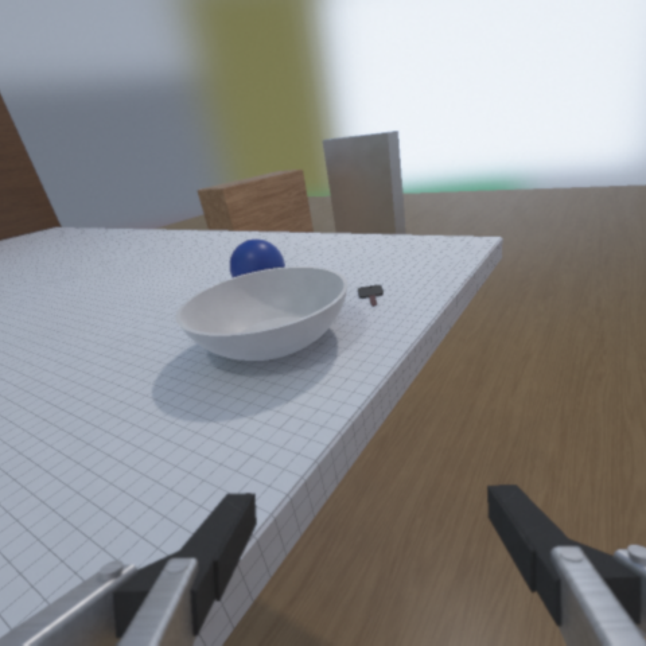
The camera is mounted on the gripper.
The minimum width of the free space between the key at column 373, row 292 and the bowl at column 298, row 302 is 4 cm.
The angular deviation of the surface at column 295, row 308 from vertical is 52°.
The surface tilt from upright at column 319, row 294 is 36°.
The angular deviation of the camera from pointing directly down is 65°.
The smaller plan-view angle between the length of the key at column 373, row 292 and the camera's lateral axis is 89°.
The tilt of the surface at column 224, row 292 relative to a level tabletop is 68°.
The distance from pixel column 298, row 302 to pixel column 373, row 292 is 7 cm.
